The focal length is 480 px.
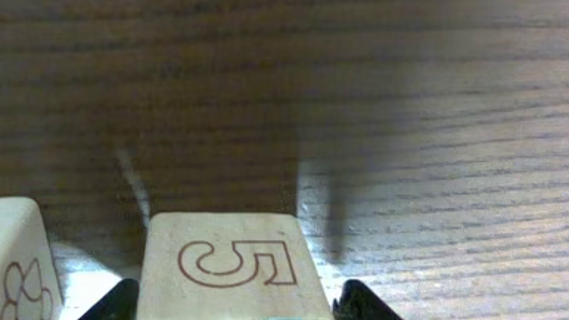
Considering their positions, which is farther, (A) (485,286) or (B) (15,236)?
(A) (485,286)

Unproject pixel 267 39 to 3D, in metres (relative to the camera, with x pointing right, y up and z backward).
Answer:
(-0.003, 0.021, -0.083)

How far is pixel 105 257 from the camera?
0.316ft

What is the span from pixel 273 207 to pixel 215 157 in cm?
1.6

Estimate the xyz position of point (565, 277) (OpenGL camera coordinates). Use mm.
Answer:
(66, -28, -121)

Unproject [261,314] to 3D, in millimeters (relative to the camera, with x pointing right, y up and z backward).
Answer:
(-4, -23, -74)

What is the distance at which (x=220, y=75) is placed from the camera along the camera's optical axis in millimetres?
85

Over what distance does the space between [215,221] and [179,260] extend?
0.043 ft

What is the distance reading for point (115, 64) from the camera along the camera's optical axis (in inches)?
3.16

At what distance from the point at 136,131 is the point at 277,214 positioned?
0.107ft

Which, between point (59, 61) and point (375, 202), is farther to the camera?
point (375, 202)

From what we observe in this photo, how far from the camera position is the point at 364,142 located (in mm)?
95

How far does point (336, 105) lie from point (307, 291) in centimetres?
3.4

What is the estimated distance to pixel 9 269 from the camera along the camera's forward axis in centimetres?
7.5

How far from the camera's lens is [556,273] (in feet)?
0.391

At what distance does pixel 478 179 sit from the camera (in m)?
0.104

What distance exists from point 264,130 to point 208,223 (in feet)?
0.069

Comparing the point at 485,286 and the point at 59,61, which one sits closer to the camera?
the point at 59,61

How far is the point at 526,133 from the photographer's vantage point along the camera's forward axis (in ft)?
0.332

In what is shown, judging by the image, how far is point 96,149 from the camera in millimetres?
86

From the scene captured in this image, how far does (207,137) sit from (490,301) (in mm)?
79
